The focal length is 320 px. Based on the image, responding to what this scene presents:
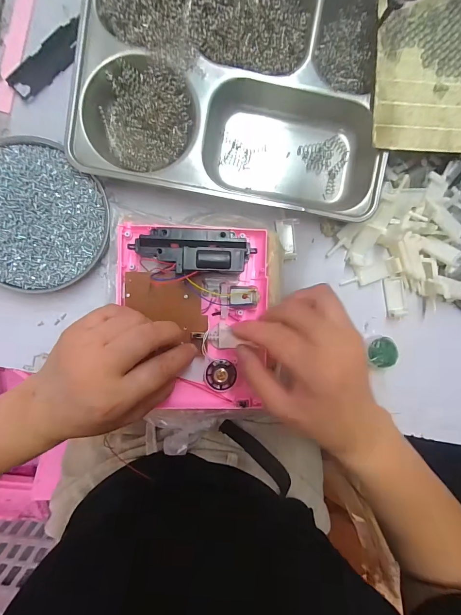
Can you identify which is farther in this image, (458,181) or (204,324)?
(458,181)

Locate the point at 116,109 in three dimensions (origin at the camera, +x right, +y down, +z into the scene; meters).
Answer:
(-0.103, -0.178, 0.293)

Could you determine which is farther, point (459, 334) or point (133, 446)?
point (133, 446)

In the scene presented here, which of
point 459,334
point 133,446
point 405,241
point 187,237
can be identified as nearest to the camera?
point 187,237

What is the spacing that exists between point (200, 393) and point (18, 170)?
0.845 feet

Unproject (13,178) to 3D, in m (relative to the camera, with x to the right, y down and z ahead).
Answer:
(-0.193, -0.115, 0.289)

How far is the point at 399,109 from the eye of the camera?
11.37 inches

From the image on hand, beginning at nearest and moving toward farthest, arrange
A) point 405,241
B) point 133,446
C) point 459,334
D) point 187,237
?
1. point 187,237
2. point 405,241
3. point 459,334
4. point 133,446

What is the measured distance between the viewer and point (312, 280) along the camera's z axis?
340 mm

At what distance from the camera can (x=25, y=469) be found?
2.545ft

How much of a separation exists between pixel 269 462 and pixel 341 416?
0.22 metres

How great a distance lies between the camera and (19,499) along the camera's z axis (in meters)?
0.78

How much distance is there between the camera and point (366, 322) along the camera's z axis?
34.2 centimetres

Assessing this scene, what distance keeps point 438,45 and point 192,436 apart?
419 millimetres

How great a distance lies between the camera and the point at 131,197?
32.0cm

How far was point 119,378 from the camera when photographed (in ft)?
0.72

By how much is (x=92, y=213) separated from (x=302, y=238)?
0.669 feet

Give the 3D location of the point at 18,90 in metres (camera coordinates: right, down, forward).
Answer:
(-0.195, -0.200, 0.299)

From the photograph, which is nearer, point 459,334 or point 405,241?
point 405,241

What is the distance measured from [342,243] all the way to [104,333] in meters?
0.24

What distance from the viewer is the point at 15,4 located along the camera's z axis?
29.6cm

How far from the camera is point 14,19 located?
297mm

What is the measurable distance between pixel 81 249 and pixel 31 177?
0.07 meters
